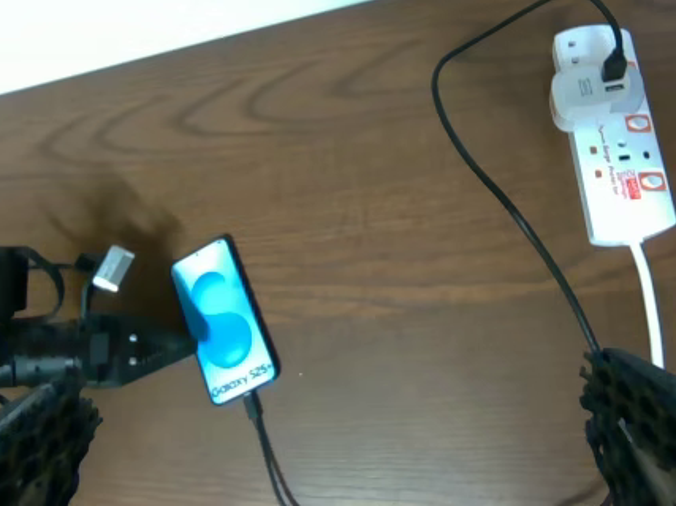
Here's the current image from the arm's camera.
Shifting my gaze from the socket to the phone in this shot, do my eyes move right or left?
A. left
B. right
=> A
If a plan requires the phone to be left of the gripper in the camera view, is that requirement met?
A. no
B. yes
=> B
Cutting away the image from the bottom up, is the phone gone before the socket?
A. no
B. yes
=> B
